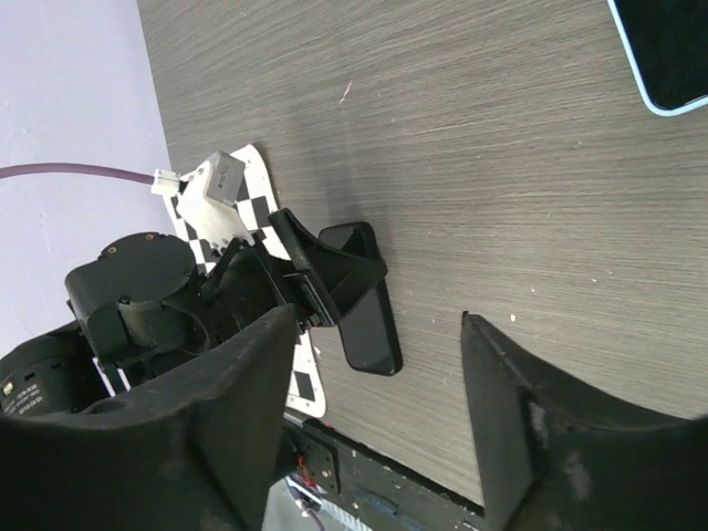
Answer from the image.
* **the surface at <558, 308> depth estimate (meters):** 0.321
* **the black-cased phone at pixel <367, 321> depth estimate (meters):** 0.468
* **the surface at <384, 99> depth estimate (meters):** 0.393
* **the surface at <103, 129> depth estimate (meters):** 0.770
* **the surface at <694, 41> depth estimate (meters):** 0.220
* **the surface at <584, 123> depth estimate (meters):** 0.278
